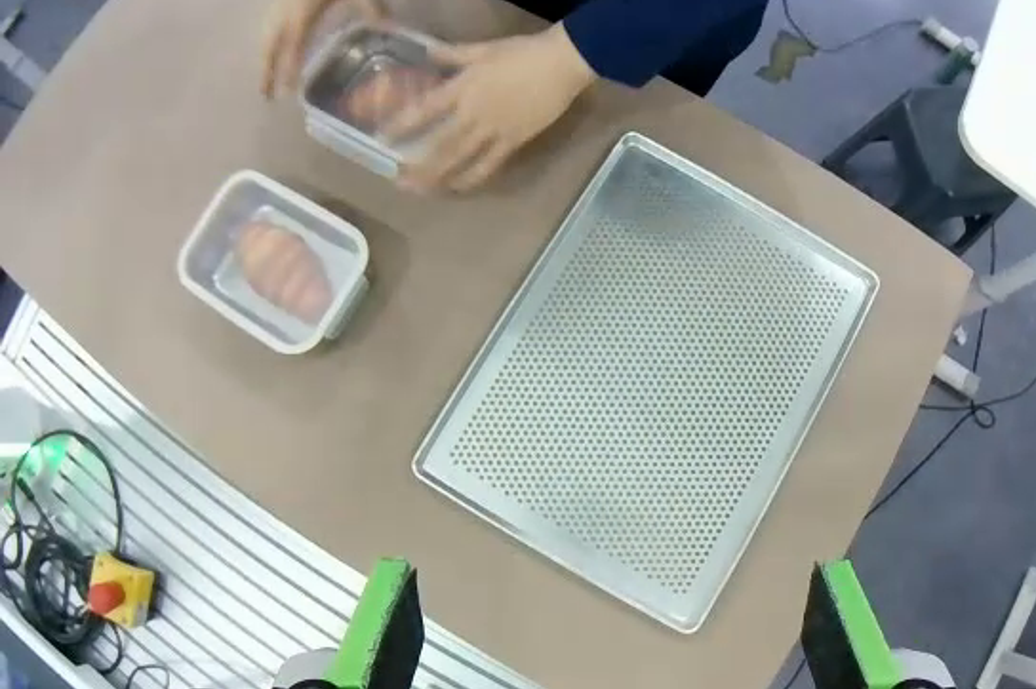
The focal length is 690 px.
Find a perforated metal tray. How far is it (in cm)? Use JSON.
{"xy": [623, 425], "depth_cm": 64.4}
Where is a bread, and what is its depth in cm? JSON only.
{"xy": [286, 273], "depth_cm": 60.9}
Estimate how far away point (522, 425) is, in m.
0.639
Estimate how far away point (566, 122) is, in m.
0.689
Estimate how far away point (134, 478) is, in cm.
74.2
